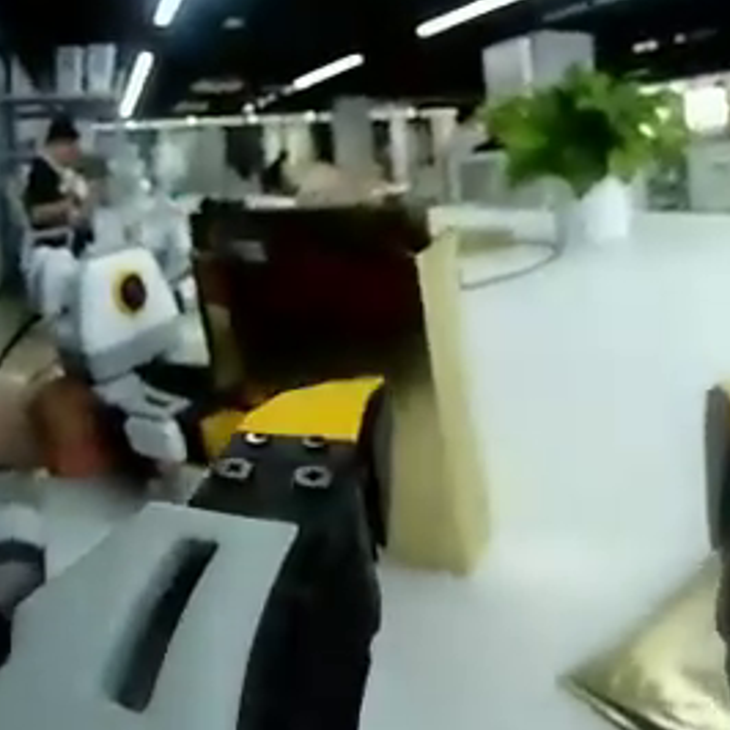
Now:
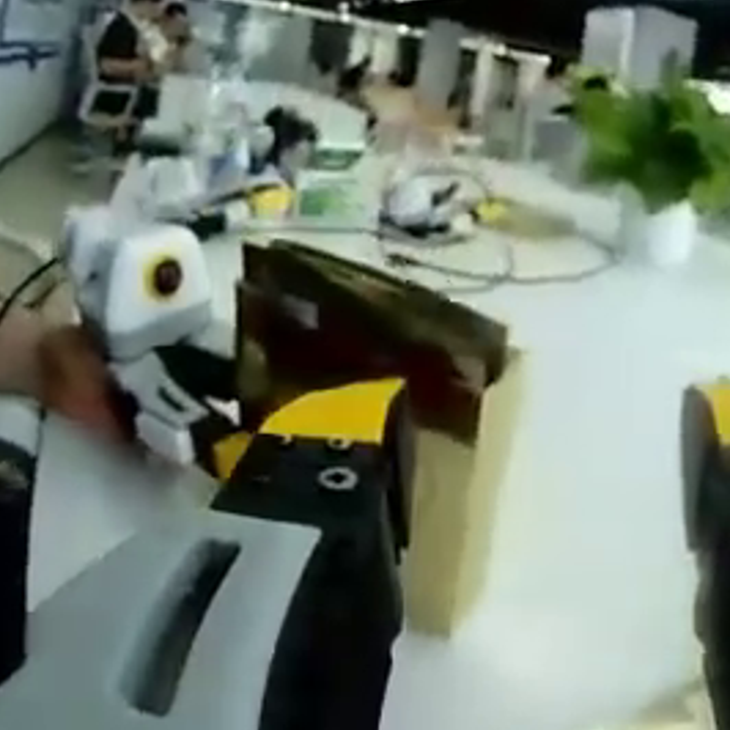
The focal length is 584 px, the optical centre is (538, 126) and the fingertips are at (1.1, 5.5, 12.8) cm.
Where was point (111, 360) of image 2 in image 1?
[94, 383]
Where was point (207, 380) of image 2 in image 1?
[186, 383]
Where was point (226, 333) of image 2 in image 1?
[197, 347]
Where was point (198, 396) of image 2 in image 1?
[180, 393]
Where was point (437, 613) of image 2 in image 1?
[449, 555]
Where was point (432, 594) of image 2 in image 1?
[436, 540]
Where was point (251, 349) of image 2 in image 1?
[216, 317]
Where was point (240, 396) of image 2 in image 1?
[219, 388]
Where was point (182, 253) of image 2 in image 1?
[143, 269]
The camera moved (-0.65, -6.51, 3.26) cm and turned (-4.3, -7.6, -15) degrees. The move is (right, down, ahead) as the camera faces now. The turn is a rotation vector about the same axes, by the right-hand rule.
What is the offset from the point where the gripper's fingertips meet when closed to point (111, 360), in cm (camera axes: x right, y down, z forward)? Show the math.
Match in image 1: (94, 383)
Lens distortion: too large to triangulate
Depth by eye ≈ 22.7 cm
Right of the camera ≈ -22.6 cm
Down from the camera ≈ 12.4 cm
From the fingertips = (right, down, depth) - fingertips = (-22.6, 12.4, 22.7) - (1.1, 5.5, 12.8) = (-23.7, 6.9, 9.9) cm
Between the fingers? no
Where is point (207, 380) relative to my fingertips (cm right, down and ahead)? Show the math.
Match in image 1: (186, 383)
Lens distortion: too large to triangulate
Depth by eye ≈ 26.1 cm
Right of the camera ≈ -18.3 cm
Down from the camera ≈ 14.0 cm
From the fingertips = (right, down, depth) - fingertips = (-18.3, 14.0, 26.1) - (1.1, 5.5, 12.8) = (-19.4, 8.5, 13.3) cm
Between the fingers? no
